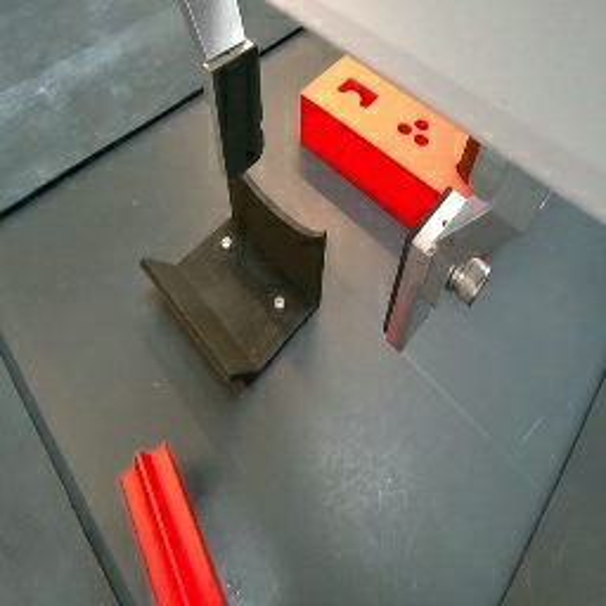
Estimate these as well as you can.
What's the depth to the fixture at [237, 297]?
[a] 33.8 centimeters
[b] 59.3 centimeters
a
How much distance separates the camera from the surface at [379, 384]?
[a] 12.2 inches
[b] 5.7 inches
a
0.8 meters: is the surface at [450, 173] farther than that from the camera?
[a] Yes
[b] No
b
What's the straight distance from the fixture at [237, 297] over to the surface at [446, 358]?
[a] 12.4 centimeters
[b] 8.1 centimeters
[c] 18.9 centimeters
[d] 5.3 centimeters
c
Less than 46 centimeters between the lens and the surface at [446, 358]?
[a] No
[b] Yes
b
